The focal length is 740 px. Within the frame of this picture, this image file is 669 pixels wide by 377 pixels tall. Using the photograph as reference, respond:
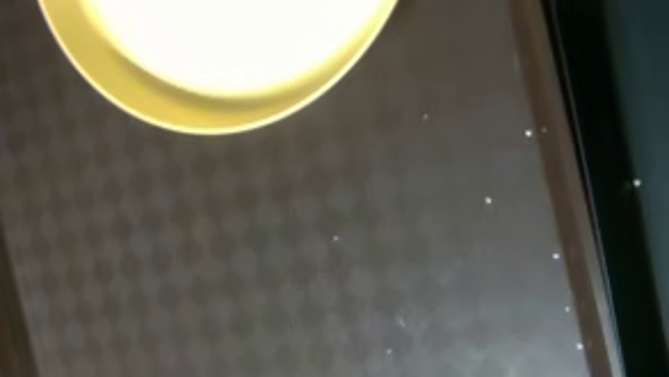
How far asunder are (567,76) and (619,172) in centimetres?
3.9

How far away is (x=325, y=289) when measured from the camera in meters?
0.306

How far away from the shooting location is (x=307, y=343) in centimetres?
31.3

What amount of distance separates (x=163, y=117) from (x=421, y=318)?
0.445 ft

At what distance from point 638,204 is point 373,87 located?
4.24 inches

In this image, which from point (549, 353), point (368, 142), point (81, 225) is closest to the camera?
point (549, 353)

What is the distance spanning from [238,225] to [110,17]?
0.110 metres

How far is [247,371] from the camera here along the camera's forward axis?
329mm

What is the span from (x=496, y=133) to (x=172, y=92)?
144 mm

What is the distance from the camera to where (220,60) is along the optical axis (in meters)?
0.318

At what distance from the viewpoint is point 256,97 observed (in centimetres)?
31.0

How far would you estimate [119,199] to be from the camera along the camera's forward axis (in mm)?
352

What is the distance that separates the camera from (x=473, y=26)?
26.4 centimetres

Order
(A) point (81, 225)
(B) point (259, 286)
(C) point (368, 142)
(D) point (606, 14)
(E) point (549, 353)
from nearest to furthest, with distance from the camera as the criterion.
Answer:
(D) point (606, 14)
(E) point (549, 353)
(C) point (368, 142)
(B) point (259, 286)
(A) point (81, 225)

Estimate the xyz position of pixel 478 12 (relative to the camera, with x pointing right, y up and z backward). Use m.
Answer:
(0.052, 0.063, -0.263)

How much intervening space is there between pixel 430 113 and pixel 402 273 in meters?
0.063

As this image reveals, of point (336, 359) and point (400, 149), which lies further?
point (336, 359)

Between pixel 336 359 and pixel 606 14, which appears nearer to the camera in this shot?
pixel 606 14

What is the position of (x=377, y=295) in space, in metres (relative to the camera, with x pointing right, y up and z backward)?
(0.018, -0.043, -0.295)

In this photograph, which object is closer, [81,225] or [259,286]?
[259,286]

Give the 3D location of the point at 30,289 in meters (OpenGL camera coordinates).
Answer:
(-0.147, -0.049, -0.385)

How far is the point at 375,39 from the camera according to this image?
283 millimetres

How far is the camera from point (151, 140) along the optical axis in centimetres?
33.9
